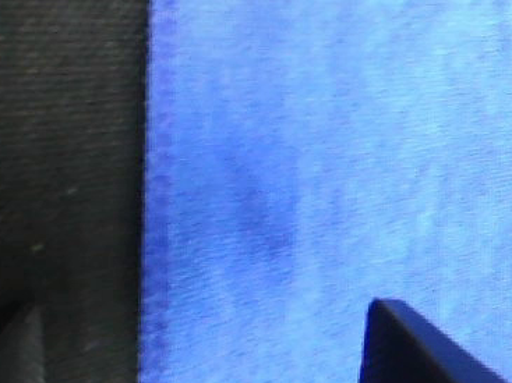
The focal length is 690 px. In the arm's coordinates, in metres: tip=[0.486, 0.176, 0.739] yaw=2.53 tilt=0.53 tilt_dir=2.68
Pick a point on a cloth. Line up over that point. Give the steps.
Cloth: at (399, 106)
Where the gripper would land: (158, 313)
Gap right in the image ≈ 0.065 m
Gap up in the image ≈ 0.035 m
Image right, in the arm's axes = (cos(yaw), sin(yaw)) = (cos(2.53), sin(2.53)) = (-0.819, 0.574)
Image up, in the arm's axes = (-sin(yaw), cos(yaw)) = (-0.574, -0.819)
Move = gap right × image right + gap up × image up = 0.065 × (-0.819, 0.574) + 0.035 × (-0.574, -0.819) = (-0.073, 0.009) m
Goal = tip + move = (0.486, 0.176) + (-0.073, 0.009) = (0.413, 0.185) m
Distance to move = √((-0.073)² + 0.009²) = 0.074 m
Lined up to begin with (within 0.02 m)? 0.074 ≥ 0.02, so no
